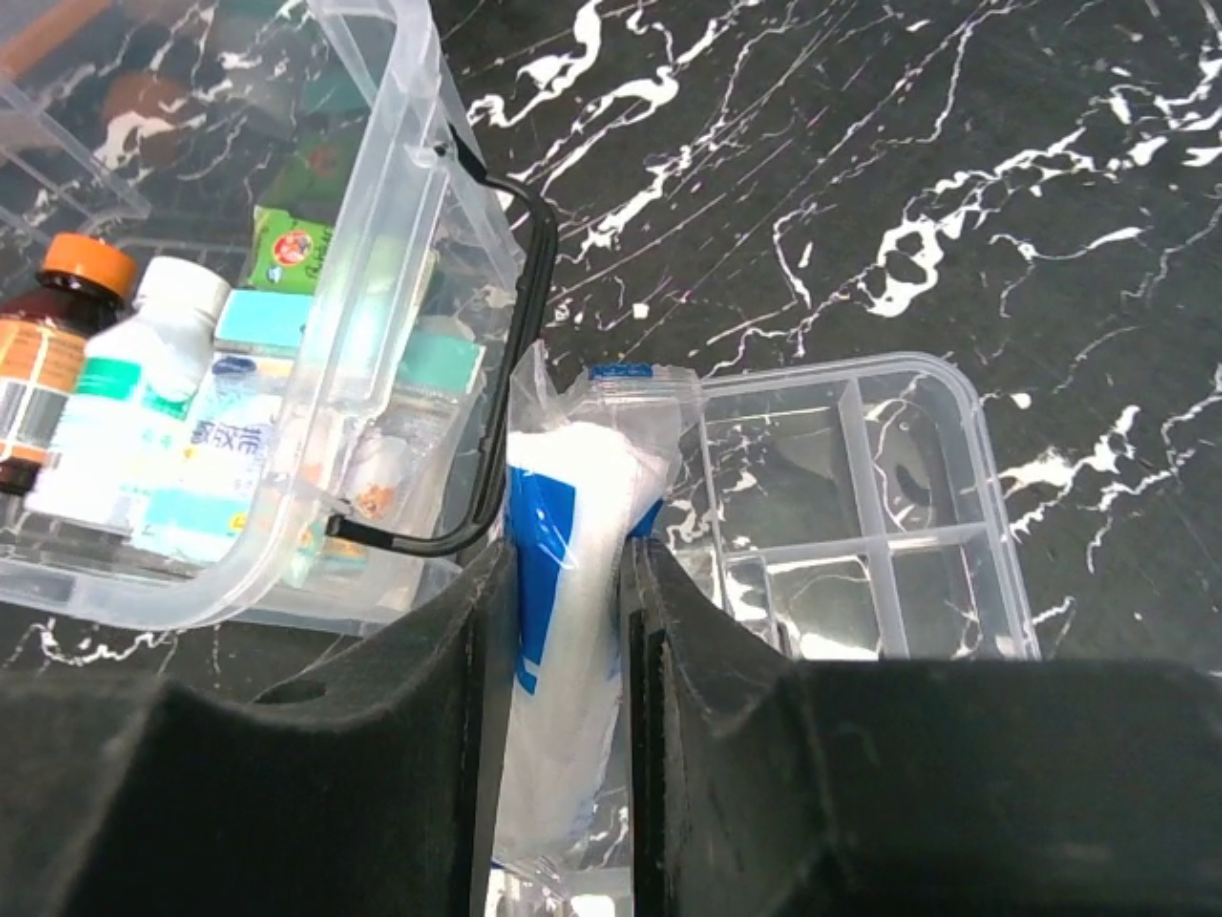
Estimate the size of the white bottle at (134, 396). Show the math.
Real size ≈ 10.0 cm
Edge pixels: (84, 523), (187, 262)
Size in pixels = √((187 − 84)² + (523 − 262)²) = 281 px
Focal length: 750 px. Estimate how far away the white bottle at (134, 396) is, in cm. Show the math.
Depth = focal length × real size / size in pixels = 750 × 10.0 / 281 = 26.7 cm
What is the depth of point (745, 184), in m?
0.290
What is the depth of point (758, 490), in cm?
25.5
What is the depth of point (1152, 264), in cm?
25.9
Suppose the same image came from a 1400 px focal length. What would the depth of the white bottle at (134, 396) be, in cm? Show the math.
Depth = focal length × real size / size in pixels = 1400 × 10.0 / 281 = 49.8 cm
